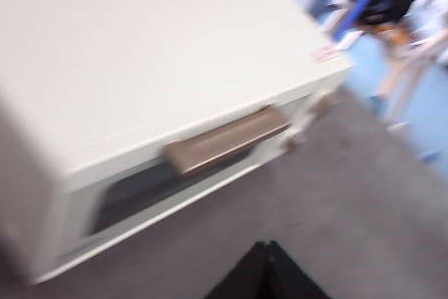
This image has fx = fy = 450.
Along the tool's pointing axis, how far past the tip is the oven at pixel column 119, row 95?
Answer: about 21.5 cm
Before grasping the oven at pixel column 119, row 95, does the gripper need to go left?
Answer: yes
